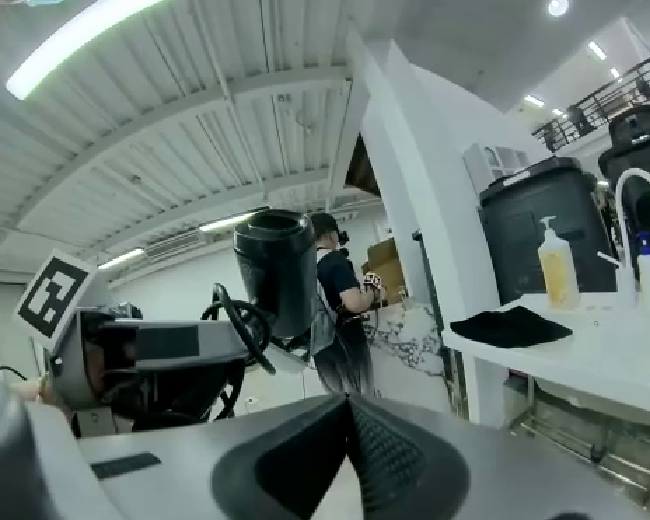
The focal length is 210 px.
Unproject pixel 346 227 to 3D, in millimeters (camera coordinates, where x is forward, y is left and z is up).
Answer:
(4921, -497, 755)

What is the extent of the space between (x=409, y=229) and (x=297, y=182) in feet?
7.233

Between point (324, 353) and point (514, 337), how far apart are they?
0.858 meters

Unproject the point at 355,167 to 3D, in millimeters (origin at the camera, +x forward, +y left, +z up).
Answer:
(3373, -468, 1525)

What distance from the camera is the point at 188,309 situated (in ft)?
13.597

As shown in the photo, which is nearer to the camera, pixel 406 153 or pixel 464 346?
pixel 464 346

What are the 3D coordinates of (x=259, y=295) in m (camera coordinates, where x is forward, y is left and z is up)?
(0.179, 0.057, -0.029)

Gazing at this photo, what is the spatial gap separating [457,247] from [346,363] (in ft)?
2.615

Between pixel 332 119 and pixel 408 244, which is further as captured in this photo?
pixel 332 119

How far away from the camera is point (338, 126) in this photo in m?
2.305

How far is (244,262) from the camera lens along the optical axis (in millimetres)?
167

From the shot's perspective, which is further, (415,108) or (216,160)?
(216,160)

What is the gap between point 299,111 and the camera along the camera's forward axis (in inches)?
86.36

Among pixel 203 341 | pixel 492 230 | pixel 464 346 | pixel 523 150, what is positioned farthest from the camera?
pixel 523 150

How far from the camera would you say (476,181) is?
2044mm

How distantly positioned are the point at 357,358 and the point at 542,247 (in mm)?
944

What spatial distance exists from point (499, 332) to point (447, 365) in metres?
0.810

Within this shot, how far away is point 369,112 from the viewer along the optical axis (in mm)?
2062

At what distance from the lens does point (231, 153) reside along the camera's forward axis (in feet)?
8.497

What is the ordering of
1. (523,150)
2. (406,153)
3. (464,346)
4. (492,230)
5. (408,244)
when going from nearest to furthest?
(464,346), (492,230), (406,153), (408,244), (523,150)

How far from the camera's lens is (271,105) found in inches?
79.60

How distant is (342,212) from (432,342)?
3.963 m

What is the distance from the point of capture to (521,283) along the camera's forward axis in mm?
767
